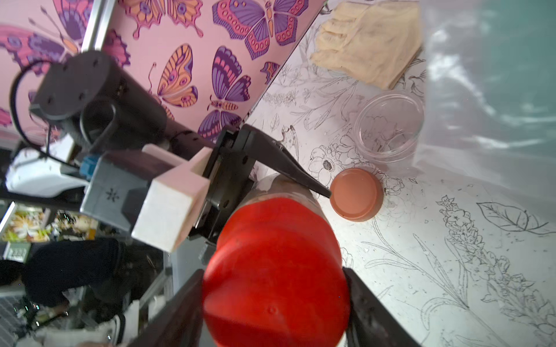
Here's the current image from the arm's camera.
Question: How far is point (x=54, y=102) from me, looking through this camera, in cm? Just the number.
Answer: 13.6

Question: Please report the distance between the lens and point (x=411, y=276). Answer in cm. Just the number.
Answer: 25.9

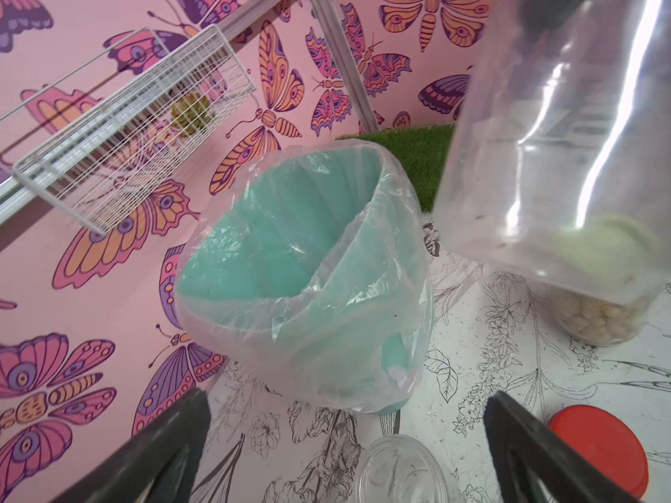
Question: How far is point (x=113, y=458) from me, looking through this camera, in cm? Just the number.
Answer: 6.5

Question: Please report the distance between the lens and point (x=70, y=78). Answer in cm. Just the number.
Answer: 41.1

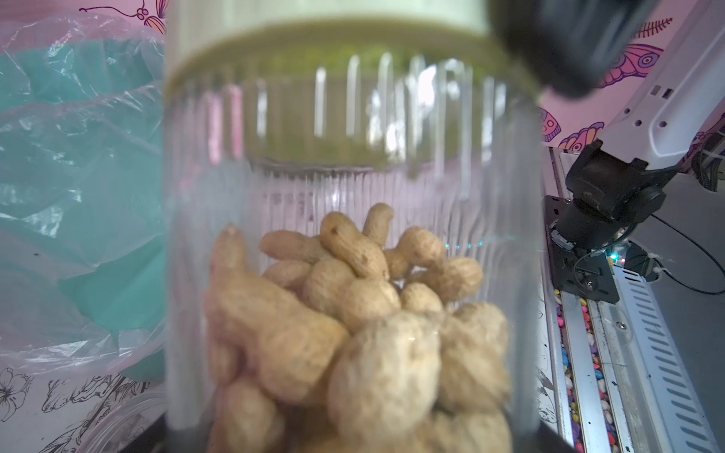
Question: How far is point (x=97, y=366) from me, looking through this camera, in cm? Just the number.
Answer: 18.6

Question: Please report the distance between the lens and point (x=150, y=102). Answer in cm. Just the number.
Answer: 15.2

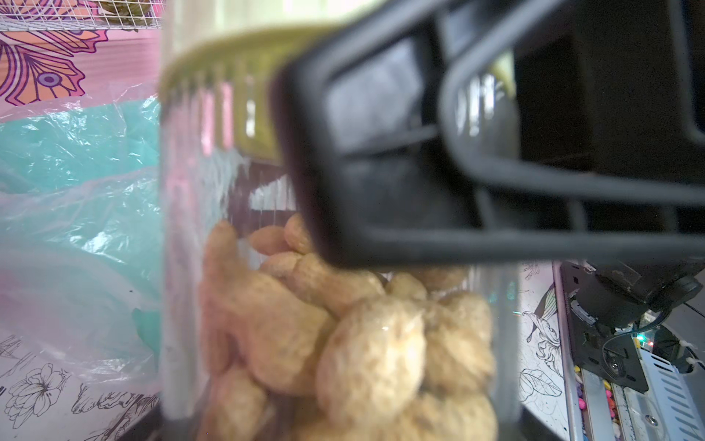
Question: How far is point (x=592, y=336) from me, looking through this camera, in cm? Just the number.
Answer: 34.9

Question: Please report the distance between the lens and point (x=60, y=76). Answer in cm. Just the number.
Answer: 38.1

